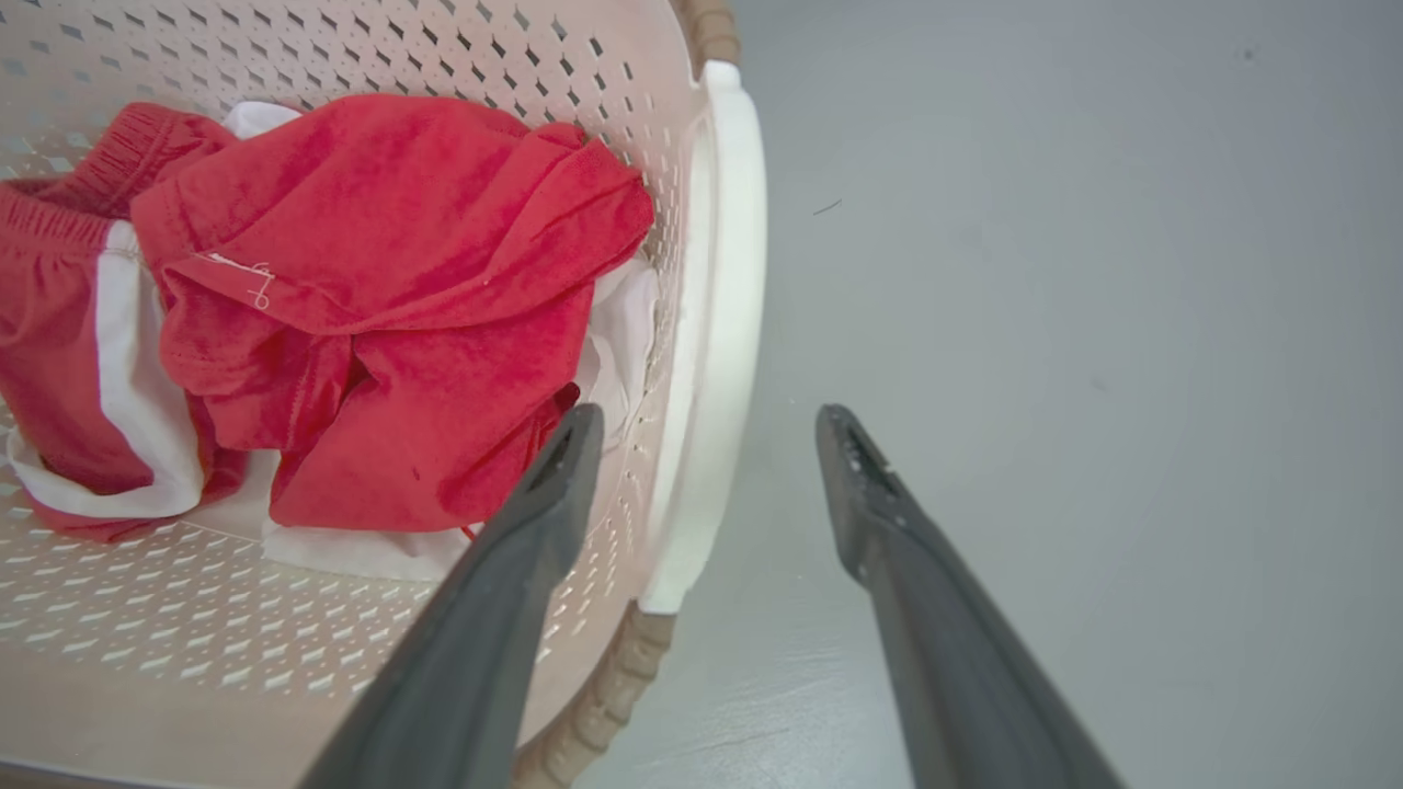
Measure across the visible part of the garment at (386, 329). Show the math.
Physical size ≈ 17.6 cm
Edges: (378, 529), (397, 96)
Size in pixels = sqrt((397 - 378)^2 + (529 - 96)^2) = 433 px
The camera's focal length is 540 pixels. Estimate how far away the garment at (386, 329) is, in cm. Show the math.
Distance = focal length * physical size / size in pixels = 540 * 17.6 / 433 = 21.9 cm
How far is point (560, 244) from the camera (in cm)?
20.6
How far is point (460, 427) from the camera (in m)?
0.203
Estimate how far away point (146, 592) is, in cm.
19.0
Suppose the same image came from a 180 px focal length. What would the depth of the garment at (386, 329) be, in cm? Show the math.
Distance = focal length * physical size / size in pixels = 180 * 17.6 / 433 = 7.3 cm
